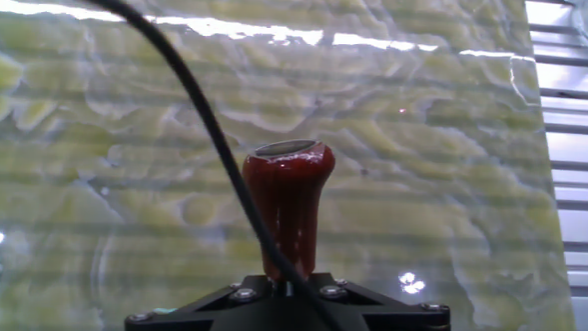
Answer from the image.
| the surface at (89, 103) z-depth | 407 millimetres |
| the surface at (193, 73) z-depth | 427 millimetres |
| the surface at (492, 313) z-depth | 393 millimetres |
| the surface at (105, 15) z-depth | 435 millimetres |
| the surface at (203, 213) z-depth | 390 millimetres |
